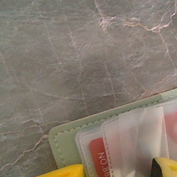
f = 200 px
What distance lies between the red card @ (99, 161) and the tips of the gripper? 0.010 m
